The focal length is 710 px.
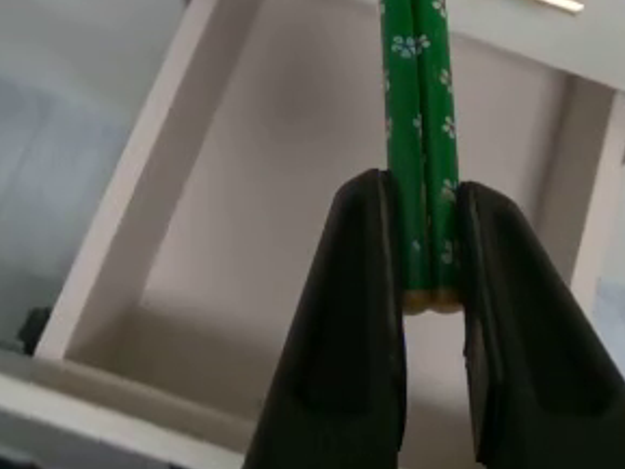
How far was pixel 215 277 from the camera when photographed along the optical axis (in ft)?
2.11

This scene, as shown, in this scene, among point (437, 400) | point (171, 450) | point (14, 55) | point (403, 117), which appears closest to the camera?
point (403, 117)

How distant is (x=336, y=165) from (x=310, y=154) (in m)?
0.03

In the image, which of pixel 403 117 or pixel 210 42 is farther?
pixel 210 42

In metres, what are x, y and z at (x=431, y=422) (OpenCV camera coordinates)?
(0.106, 0.166, 0.622)

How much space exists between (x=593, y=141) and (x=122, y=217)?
38.5 centimetres

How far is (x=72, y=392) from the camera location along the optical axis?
1.523ft

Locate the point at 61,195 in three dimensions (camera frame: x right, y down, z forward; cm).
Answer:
(-36.9, -5.9, 108.3)

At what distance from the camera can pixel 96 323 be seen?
53.2 cm

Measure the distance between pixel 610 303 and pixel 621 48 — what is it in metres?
0.64

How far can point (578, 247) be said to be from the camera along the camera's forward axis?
535 millimetres

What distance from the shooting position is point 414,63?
5.51 inches

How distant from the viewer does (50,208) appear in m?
1.08

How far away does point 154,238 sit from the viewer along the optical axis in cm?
61.6

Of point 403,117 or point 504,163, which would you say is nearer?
point 403,117

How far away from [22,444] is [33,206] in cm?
43.7

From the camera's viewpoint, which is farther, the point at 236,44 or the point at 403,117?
the point at 236,44

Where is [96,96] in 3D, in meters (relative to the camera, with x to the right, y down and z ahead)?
(-0.278, -0.181, 0.941)

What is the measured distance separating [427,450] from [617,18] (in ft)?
1.26

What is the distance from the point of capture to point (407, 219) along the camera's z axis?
127 millimetres

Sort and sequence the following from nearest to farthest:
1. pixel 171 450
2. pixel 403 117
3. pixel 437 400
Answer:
pixel 403 117 < pixel 171 450 < pixel 437 400

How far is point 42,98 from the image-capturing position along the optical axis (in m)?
1.11

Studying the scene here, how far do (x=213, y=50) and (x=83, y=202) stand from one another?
56.7 centimetres
